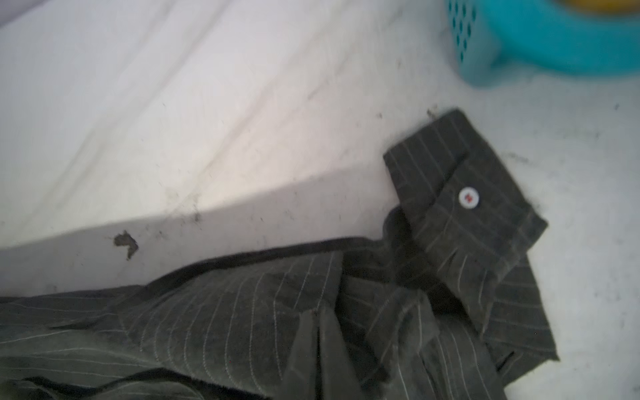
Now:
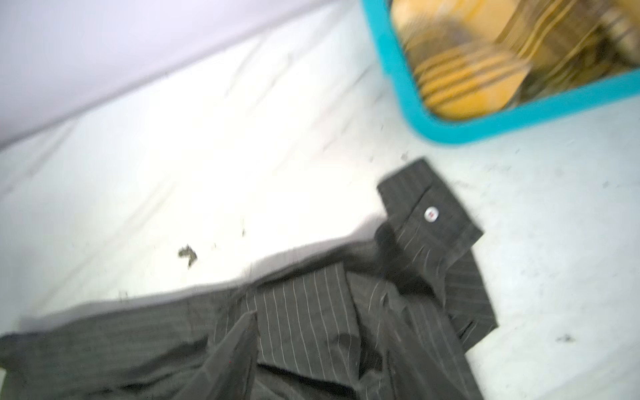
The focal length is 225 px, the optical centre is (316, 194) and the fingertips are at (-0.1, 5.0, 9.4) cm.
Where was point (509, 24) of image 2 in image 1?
out of view
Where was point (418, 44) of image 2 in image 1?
out of view
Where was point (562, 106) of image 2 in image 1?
out of view
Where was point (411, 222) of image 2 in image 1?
[438, 210]
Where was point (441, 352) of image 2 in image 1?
[474, 397]
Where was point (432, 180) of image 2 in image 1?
[471, 145]
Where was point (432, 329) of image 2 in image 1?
[465, 366]
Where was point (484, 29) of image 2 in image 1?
out of view
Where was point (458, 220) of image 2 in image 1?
[510, 206]
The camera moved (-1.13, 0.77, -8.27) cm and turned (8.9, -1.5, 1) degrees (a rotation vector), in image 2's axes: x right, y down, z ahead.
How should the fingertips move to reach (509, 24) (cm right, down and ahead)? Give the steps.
Match in image 1: out of view, so can't triangulate
Depth by eye ≈ 14.8 cm
Right of the camera ≈ 12.7 cm
Down from the camera ≈ -10.5 cm
Offset = (right, down, depth) - fingertips = (12.7, -10.5, 14.8) - (-0.1, 5.0, 9.4) = (12.8, -15.5, 5.4) cm
Between the fingers? no
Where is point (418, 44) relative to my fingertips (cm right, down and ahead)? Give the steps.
Match in image 1: out of view, so can't triangulate
Depth by eye ≈ 15.2 cm
Right of the camera ≈ 6.9 cm
Down from the camera ≈ -9.5 cm
Offset = (right, down, depth) - fingertips = (6.9, -9.5, 15.2) - (-0.1, 5.0, 9.4) = (7.0, -14.5, 5.8) cm
Between the fingers? no
